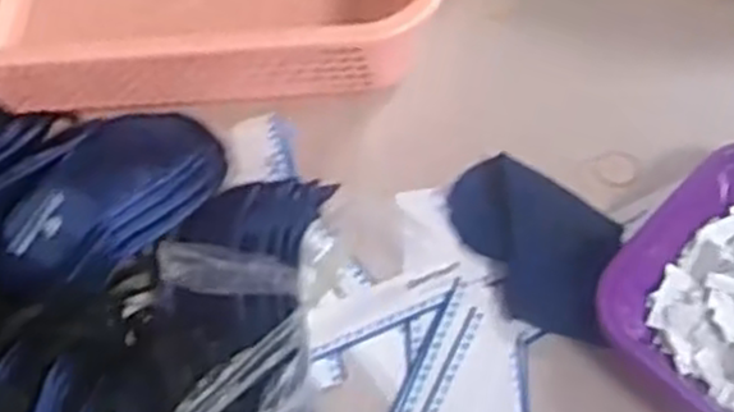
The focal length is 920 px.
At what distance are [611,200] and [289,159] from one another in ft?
0.784

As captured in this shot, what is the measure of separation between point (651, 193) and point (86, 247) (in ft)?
1.255

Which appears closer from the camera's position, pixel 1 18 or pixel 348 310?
pixel 348 310

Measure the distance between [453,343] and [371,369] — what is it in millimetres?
55

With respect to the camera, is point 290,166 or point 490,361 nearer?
point 490,361

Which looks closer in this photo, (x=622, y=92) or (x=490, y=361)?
(x=490, y=361)

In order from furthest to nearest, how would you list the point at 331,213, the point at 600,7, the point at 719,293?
the point at 600,7
the point at 331,213
the point at 719,293

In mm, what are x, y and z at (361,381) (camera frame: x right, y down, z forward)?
(-2, 112, 608)

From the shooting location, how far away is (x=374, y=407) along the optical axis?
1.975 ft

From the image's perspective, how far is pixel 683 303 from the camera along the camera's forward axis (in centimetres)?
58.6

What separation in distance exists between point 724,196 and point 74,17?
52.1cm

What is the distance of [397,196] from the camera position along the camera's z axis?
2.191ft

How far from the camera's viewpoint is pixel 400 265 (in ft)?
2.109

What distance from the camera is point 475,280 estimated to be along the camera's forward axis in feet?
2.055

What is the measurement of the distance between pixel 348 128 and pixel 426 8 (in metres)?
0.121

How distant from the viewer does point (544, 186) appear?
0.632 meters

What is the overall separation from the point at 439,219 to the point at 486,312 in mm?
81

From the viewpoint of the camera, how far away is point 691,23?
0.718 m

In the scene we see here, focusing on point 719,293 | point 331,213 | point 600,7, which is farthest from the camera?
point 600,7

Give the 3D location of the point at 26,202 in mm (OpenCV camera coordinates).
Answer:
(-227, -4, 674)

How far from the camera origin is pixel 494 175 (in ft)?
2.131

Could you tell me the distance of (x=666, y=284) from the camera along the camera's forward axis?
59.8 cm

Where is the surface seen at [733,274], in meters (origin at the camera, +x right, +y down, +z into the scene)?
(0.243, 0.047, 0.589)
